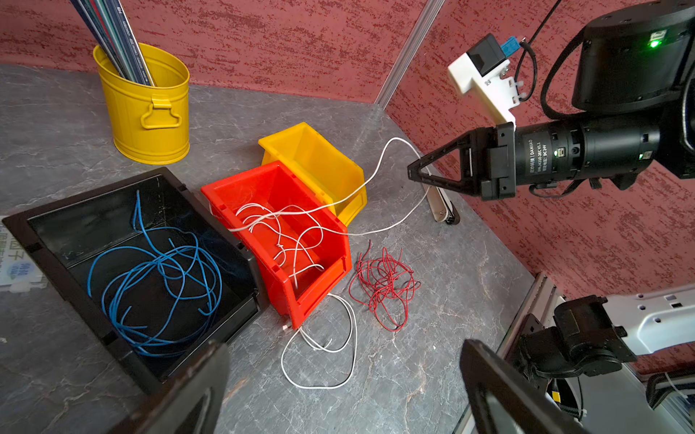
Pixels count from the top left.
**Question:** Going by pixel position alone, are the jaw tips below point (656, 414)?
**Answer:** no

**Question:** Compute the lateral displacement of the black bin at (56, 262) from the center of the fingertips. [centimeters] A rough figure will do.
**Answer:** left by 22

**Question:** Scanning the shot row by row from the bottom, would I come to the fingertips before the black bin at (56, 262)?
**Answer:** yes

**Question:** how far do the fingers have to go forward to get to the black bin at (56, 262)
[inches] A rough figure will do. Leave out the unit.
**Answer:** 3

